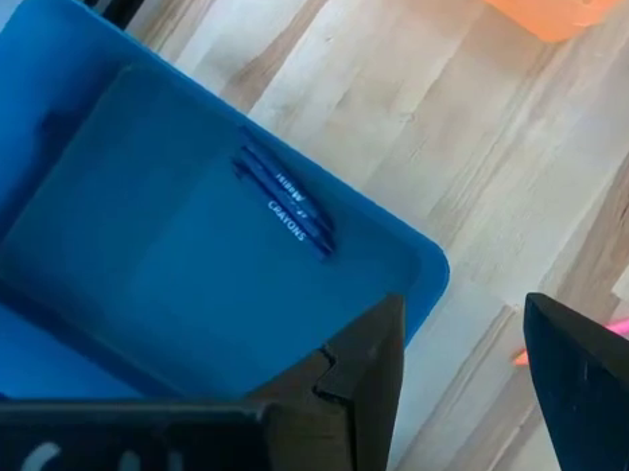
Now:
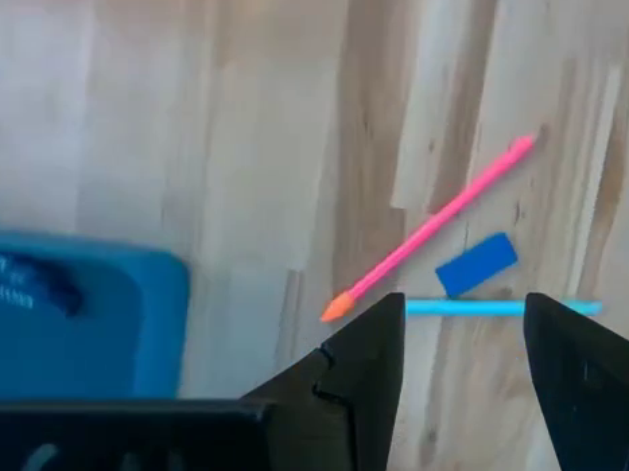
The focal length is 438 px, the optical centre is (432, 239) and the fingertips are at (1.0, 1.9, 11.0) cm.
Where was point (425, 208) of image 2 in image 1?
out of view
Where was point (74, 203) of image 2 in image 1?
[368, 176]
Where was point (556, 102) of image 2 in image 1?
out of view
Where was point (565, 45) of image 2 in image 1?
out of view
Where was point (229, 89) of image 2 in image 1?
[532, 137]
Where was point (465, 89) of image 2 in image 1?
out of view
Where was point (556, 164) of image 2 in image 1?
out of view
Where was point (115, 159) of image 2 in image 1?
[418, 154]
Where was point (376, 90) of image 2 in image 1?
out of view
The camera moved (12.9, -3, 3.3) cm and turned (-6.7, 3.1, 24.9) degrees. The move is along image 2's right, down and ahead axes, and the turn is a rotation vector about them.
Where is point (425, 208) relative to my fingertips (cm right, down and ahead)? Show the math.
In image 1: out of view, so can't triangulate
Depth ≈ 27.7 cm
Right of the camera = (x − centre x) × depth / focal length = (425 − 432) × 27.7 / 438 = -0.4 cm
Down from the camera = (y − centre y) × depth / focal length = (208 − 239) × 27.7 / 438 = -2.0 cm
Offset = (right, down, depth) − fingertips = (-0.4, -2.0, 27.7) − (1.0, 1.9, 11.0) = (-1.4, -3.9, 16.7) cm
Between the fingers? no
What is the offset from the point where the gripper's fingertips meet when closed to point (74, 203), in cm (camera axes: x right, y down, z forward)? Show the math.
In image 1: (368, 176)
Lens distortion: small
With the camera's turn undone = (368, 176) rotated by (6.7, -3.1, -24.9) degrees = (310, 163)
Disparity in x = 310 − 74 = 236 px
Pixels from centre = 310 − 432 = -122 px
Depth = (focal length × move right − pixels from centre × move ahead) / disparity = (438 × 12.9 − (-122) × 3.3) / 236 = (5650.2 − (-402.6)) / 236 = 6052.8 / 236 = 25.6 cm
Right of the camera ≈ -21.2 cm
Down from the camera ≈ -2.1 cm
Offset = (right, down, depth) − fingertips = (-21.2, -2.1, 25.6) − (1.0, 1.9, 11.0) = (-22.2, -4.0, 14.6) cm
Between the fingers? no
